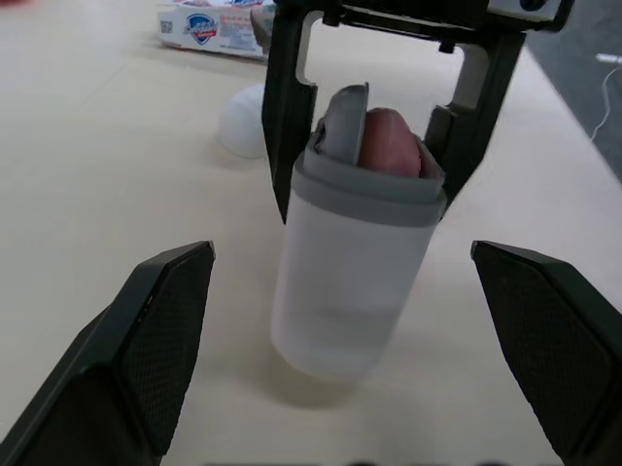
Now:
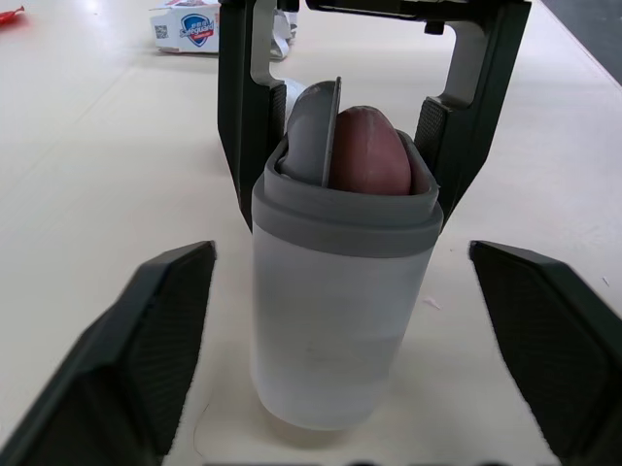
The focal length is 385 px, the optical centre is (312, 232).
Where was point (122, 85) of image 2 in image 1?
[124, 74]
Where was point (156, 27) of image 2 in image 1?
[162, 22]
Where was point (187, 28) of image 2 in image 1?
[191, 26]
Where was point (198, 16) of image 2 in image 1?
[203, 17]
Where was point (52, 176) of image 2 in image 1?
[52, 155]
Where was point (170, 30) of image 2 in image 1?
[175, 26]
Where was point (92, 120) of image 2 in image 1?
[93, 105]
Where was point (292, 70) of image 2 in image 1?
hidden
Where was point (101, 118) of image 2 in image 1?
[102, 104]
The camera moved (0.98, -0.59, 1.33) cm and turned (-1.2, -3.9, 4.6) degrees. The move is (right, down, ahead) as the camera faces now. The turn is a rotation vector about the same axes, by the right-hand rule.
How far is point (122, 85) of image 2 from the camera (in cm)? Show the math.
Match in image 1: (124, 74)
Lens distortion: small
Without the rotation = (124, 74) rotated by (1.2, 3.9, -4.6) degrees = (142, 84)
Parallax in x = 142 - 122 = 20 px
Pixels from centre = 142 - 312 = -170 px
Depth = (focal length · move right - pixels from centre · move ahead) / parallax = (385 · 0.98 - (-170) · 1.33) / 20 = (377.3 - (-226.1)) / 20 = 603.4 / 20 = 30.2 cm
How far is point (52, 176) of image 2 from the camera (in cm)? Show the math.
Match in image 1: (52, 155)
Lens distortion: small
Without the rotation = (52, 155) rotated by (1.2, 3.9, -4.6) degrees = (82, 169)
Parallax in x = 82 - 52 = 30 px
Pixels from centre = 82 - 312 = -230 px
Depth = (focal length · move right - pixels from centre · move ahead) / parallax = (385 · 0.98 - (-230) · 1.33) / 30 = (377.3 - (-305.9)) / 30 = 683.2 / 30 = 22.8 cm
